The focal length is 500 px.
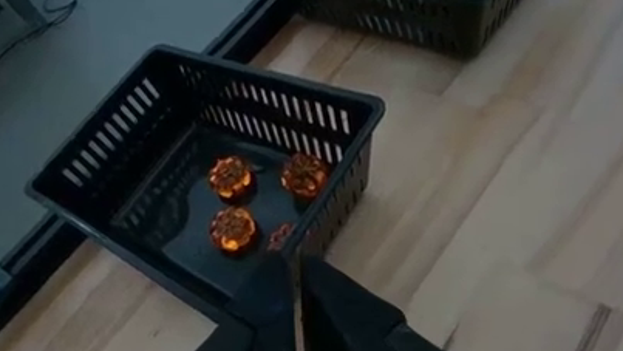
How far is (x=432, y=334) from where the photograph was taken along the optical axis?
20.3cm

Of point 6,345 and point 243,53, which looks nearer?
point 6,345

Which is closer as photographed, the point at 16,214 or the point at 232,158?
the point at 232,158

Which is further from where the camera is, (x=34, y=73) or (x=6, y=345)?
(x=34, y=73)

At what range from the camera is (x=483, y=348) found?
195 mm

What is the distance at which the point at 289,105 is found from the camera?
245 millimetres

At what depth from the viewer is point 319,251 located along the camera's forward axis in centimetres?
22.5

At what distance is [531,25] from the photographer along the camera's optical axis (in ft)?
0.939

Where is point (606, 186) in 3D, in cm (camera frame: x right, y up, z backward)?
(12.4, -0.5, -22.1)

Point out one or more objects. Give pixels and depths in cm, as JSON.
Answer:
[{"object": "slatted plastic bin", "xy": [169, 203], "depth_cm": 28.3}]

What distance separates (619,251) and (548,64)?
10.8 centimetres

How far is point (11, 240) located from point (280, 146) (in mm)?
1537

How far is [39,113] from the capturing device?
1.866m

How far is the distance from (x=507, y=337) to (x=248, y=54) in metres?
0.232

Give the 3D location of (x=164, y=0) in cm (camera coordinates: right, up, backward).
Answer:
(-62.2, 73.4, -208.7)

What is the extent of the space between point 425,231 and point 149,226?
0.496ft

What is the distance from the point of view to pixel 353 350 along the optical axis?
69 millimetres

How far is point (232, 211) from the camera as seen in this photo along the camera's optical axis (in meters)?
0.254
